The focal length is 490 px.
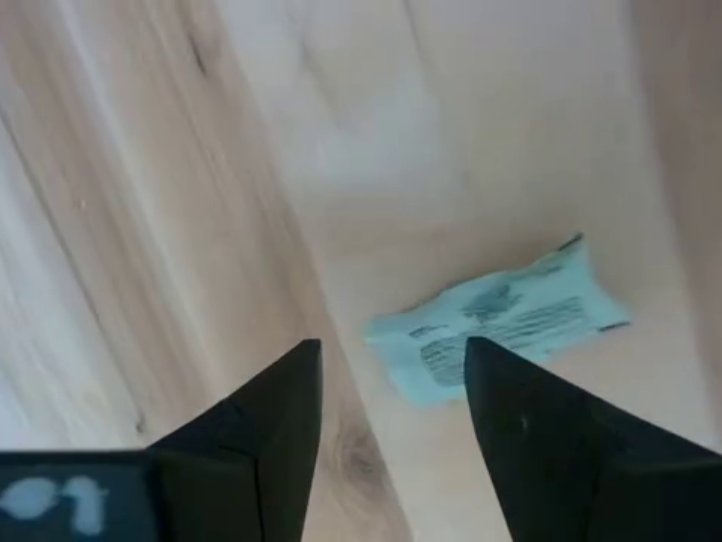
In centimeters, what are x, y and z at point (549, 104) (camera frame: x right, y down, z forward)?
(4.5, -4.0, 11.7)

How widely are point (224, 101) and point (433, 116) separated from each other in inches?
2.25

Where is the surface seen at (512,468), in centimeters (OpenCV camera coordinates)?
(2.6, 3.3, 8.2)

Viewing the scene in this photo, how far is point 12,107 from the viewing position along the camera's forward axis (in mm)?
148

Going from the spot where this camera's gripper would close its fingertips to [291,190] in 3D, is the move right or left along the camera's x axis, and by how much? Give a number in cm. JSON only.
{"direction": "left", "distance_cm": 2.8}

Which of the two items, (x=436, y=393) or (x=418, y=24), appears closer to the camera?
(x=418, y=24)

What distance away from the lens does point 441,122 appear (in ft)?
0.403

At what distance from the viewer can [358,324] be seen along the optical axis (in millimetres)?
143

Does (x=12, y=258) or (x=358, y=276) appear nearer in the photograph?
(x=358, y=276)

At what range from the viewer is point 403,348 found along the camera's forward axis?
0.460ft

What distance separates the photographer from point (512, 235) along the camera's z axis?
0.417 ft

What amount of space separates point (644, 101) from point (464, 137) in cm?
4.1

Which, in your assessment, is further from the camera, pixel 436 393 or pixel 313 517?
pixel 313 517

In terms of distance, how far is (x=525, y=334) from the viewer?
13.0 cm

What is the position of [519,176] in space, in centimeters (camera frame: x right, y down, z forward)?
(4.0, -2.4, 12.3)

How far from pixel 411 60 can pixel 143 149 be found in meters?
0.081

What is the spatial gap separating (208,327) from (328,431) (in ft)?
0.167

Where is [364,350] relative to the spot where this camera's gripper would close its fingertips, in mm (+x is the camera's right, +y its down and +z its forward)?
(-7, 3, 35)

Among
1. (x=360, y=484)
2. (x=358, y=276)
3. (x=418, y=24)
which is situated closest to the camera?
(x=418, y=24)

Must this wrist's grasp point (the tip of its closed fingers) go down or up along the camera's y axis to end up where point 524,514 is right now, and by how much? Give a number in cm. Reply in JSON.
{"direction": "down", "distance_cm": 1.9}

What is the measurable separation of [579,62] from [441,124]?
3.4 centimetres

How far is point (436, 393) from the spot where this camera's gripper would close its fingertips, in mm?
39

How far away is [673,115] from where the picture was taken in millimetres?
112

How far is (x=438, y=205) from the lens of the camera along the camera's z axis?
0.129m

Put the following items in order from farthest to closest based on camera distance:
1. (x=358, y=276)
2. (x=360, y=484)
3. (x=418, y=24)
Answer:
1. (x=360, y=484)
2. (x=358, y=276)
3. (x=418, y=24)

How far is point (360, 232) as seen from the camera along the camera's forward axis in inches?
5.33

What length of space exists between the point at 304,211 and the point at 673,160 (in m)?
0.092
